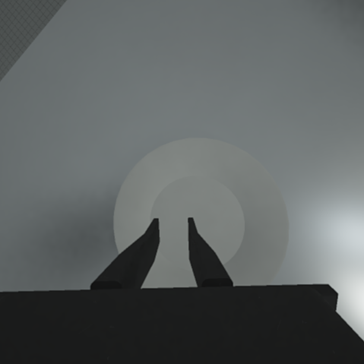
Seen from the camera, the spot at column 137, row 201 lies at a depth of 227 millimeters.
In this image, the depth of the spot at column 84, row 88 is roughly 257 millimeters.
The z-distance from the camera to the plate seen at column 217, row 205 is 214 millimeters.
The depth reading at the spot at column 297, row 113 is 202 millimeters.
